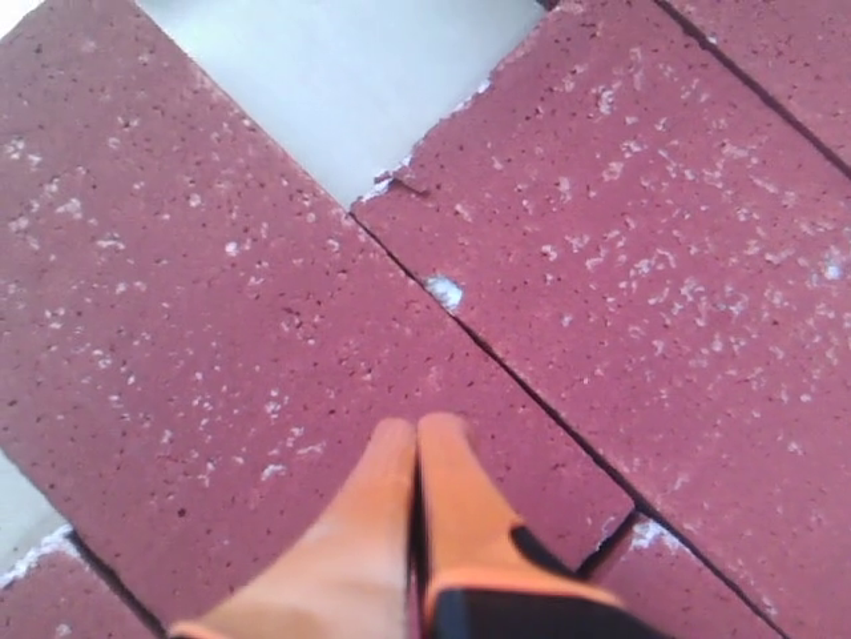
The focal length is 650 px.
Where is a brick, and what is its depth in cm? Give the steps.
Location: (640, 232)
Edge pixels: (585, 438), (841, 173)
Apparent size = √((841 − 585)² + (438 − 173)²) = 368 px
Real size ≈ 11.7 cm
Depth = focal length × real size / apparent size = 650 × 11.7 / 368 = 20.7 cm
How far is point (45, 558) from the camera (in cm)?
18.1
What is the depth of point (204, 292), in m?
0.196
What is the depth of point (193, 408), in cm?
19.1
